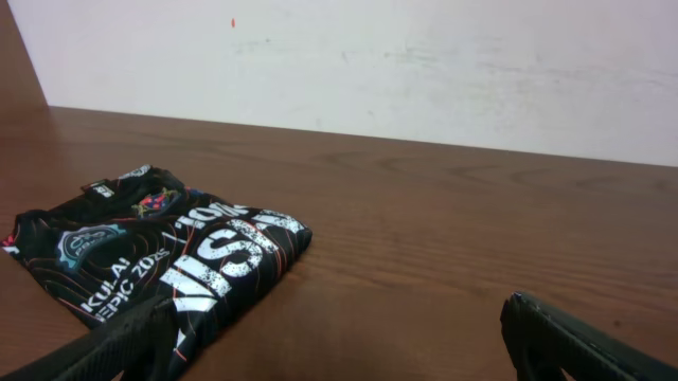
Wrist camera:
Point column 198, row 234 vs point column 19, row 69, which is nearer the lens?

Point column 198, row 234

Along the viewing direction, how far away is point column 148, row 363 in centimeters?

8.2 centimetres

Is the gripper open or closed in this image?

The gripper is open, with its fingers spread apart.

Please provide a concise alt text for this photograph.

A dark printed fabric item lies on a brown wooden surface in front of a white wall, with a black gripper in the foreground.

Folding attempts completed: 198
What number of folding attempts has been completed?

198 folding attempts

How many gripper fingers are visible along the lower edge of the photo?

There are two gripper fingers visible.

